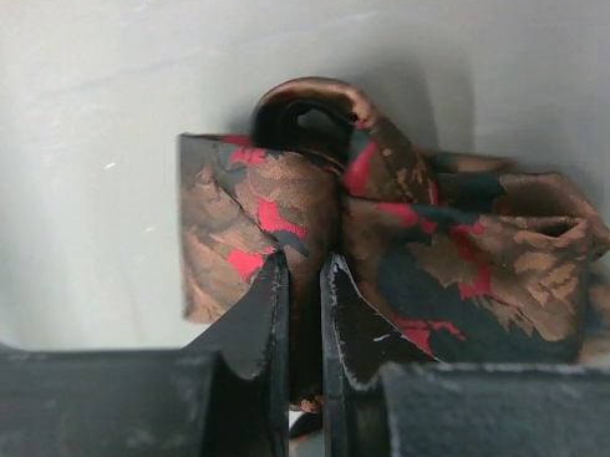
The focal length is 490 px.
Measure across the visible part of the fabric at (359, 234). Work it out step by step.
Real size ≈ 12.3 cm
Opposite edges: (183, 268), (580, 193)
Size in the image = √((580 - 183)² + (268 - 193)²) = 404 px
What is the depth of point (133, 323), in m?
0.279
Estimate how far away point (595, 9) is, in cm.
11.7
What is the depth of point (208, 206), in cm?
15.2
